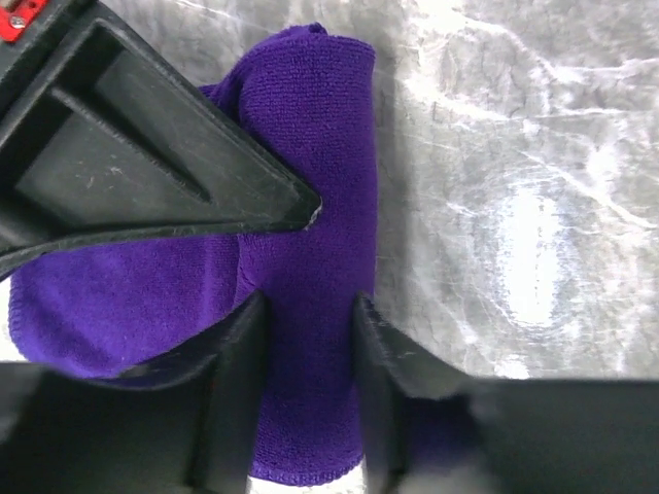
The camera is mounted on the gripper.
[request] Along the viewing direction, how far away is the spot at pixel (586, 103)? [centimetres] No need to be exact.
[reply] Approximately 14 cm.
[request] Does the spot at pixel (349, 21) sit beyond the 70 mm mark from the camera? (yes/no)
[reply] Yes.
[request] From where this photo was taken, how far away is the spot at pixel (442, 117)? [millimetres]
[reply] Approximately 154 mm.
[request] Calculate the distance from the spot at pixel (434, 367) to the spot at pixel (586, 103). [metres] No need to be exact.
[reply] Approximately 0.12 m.
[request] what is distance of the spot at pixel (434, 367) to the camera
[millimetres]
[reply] Approximately 78 mm.
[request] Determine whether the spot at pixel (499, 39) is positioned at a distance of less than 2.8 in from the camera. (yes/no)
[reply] No.
